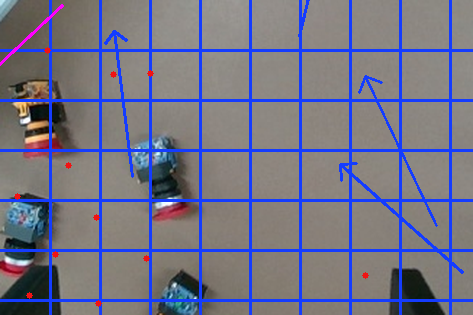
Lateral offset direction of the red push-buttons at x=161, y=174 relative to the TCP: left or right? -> left
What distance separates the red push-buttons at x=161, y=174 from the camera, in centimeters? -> 53.6
